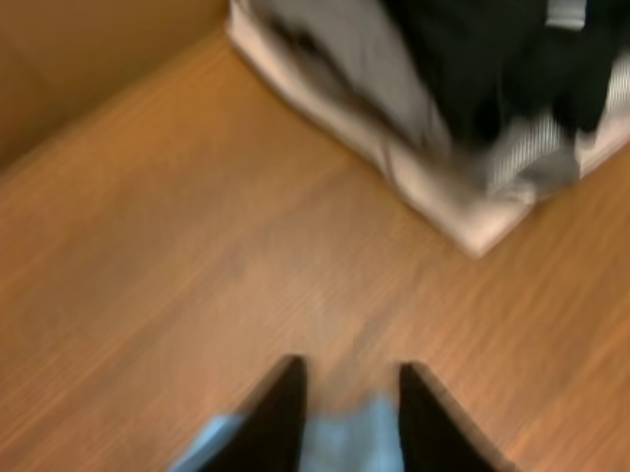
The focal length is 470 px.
Lining my fingers up with the black garment at (505, 67) takes a sideways move of eight centimetres to the right.
The distance between the camera and the black garment at (505, 67) comes out to twenty-four centimetres.
The distance separating the blue cloth at (351, 443) from the fingertips is twenty-one centimetres.
